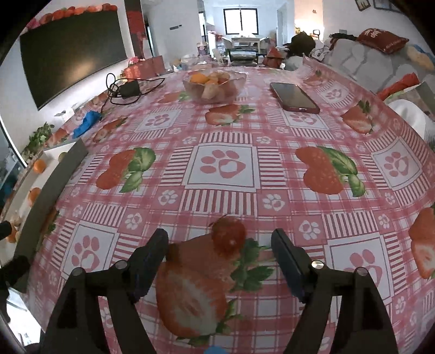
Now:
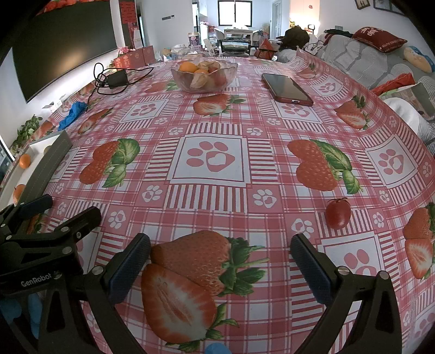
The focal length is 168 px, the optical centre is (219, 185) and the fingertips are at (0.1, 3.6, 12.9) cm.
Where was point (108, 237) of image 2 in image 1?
[124, 237]
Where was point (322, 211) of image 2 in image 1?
[328, 213]
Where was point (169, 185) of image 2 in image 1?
[184, 190]
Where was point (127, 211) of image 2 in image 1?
[144, 214]
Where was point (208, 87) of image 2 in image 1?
[219, 98]
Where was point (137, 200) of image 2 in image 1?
[153, 203]
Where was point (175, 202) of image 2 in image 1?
[190, 205]
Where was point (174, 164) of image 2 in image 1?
[189, 171]
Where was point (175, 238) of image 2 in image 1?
[189, 238]
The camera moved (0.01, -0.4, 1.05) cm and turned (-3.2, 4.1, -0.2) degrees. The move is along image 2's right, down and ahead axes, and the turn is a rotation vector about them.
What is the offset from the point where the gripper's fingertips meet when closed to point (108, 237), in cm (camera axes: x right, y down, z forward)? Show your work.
Match in image 1: (124, 237)
Lens distortion: too large to triangulate
Depth by eye ~ 11.4 cm
Right of the camera ~ -9.3 cm
Down from the camera ~ 4.3 cm
From the fingertips = (right, down, depth) - fingertips = (-9.3, 4.3, 11.4) - (0.1, 3.6, 12.9) = (-9.4, 0.7, -1.5) cm
If I closed now, would that point be between the fingertips? no
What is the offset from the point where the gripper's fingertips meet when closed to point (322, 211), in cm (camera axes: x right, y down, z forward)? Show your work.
Match in image 1: (328, 213)
Lens distortion: too large to triangulate
Depth by eye ~ 12.5 cm
Right of the camera ~ 9.0 cm
Down from the camera ~ 2.2 cm
From the fingertips = (right, down, depth) - fingertips = (9.0, 2.2, 12.5) - (0.1, 3.6, 12.9) = (8.9, -1.4, -0.4) cm
If I closed now, would that point be between the fingertips? no
